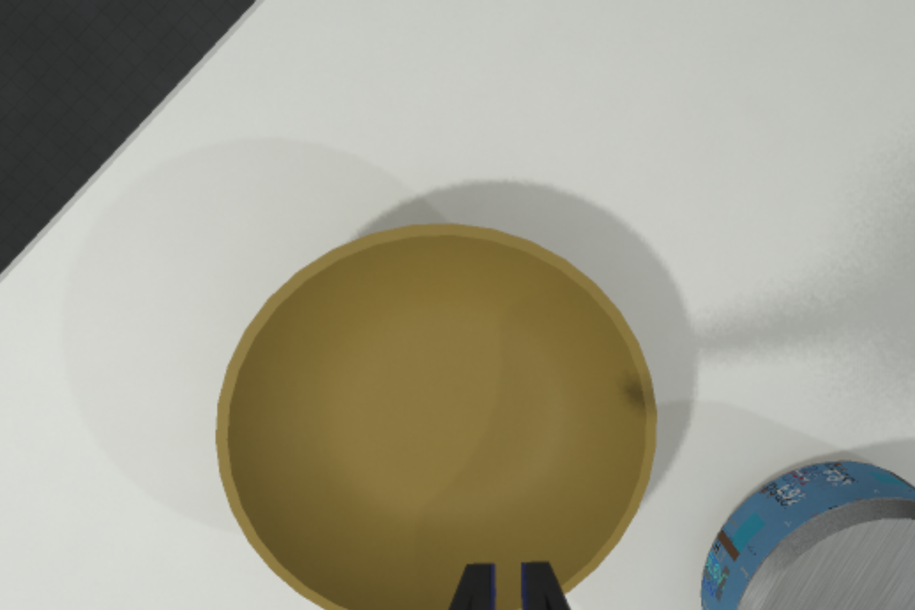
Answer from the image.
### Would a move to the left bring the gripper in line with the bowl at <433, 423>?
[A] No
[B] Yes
[B] Yes

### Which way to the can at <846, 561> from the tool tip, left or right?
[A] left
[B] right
[B] right

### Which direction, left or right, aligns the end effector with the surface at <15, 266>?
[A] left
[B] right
[A] left

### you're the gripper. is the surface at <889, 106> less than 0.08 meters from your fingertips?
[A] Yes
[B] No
[B] No

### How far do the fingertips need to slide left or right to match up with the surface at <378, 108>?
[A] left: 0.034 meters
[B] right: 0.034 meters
[A] left: 0.034 meters

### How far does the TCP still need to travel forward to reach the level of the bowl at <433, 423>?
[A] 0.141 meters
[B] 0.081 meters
[B] 0.081 meters

